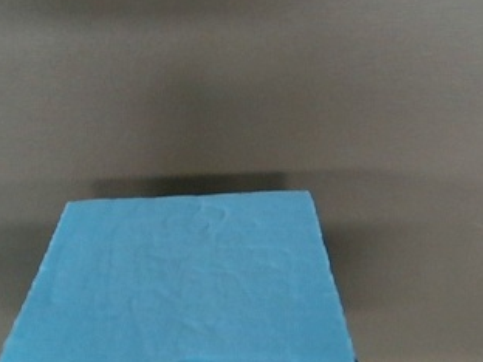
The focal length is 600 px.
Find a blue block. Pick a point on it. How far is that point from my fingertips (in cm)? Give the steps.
Where the fingertips would meet: at (196, 332), depth ≈ 16.4 cm
Blue block: at (178, 342), depth ≈ 10.6 cm
Forward = object depth − fingertip depth = 10.6 − 16.4 = -5.8 cm
Right of the fingertips ≈ 0.1 cm
Down from the fingertips ≈ -2.0 cm
Distance = √(forward² + right² + down²) = √((-5.8)² + 0.1² + (-2.0)²) = 6.1 cm
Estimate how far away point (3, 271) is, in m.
0.182
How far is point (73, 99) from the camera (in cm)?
16.0
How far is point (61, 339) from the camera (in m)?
0.107
